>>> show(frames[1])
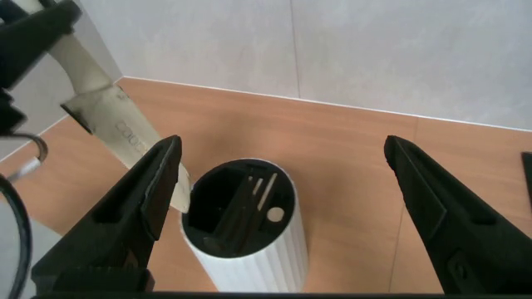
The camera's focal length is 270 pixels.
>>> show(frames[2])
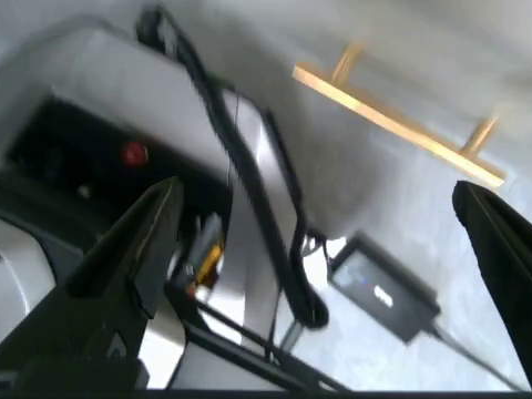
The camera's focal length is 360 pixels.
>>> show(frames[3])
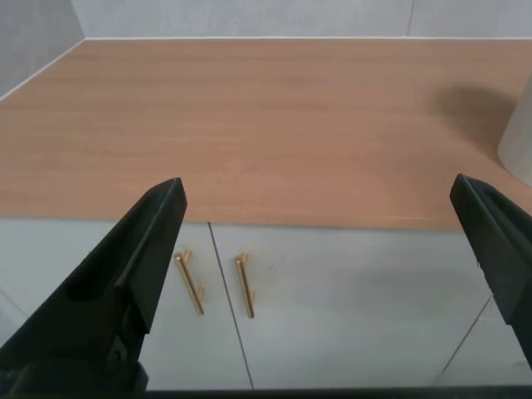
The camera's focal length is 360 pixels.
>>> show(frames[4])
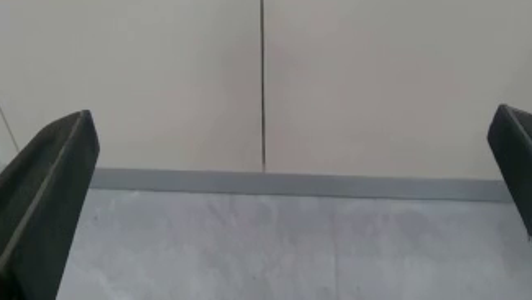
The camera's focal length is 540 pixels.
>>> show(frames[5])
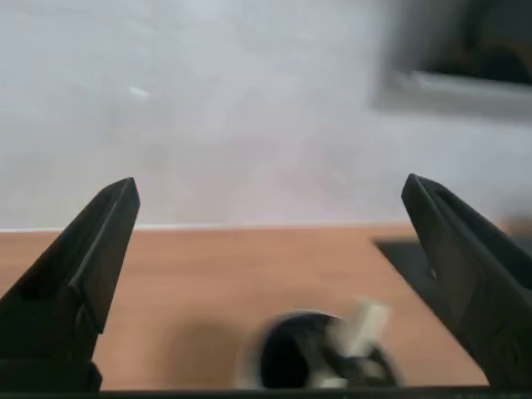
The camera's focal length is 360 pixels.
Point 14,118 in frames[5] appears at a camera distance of 58 cm.
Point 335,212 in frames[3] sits 41 cm from the camera.
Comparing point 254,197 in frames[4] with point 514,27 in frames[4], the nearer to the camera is point 514,27 in frames[4].
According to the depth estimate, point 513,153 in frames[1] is 56 cm from the camera.
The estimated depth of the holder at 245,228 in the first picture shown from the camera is 32 cm.
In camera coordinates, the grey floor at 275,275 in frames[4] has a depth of 88 cm.
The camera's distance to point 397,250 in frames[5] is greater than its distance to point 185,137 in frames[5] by 24 cm.
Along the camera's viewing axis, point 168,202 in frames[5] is 77 cm out.
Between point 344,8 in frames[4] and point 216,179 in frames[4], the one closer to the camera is point 344,8 in frames[4].
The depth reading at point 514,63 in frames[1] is 50 cm.
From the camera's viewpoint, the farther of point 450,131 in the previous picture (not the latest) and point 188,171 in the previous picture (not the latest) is point 188,171 in the previous picture (not the latest).
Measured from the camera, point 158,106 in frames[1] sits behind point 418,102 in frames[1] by 32 cm.
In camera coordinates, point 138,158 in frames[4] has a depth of 88 cm.
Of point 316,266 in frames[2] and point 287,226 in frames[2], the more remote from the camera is point 316,266 in frames[2].
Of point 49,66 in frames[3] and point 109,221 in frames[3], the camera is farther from point 49,66 in frames[3].
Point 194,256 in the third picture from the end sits 50 cm from the camera.
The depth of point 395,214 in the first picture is 52 cm.
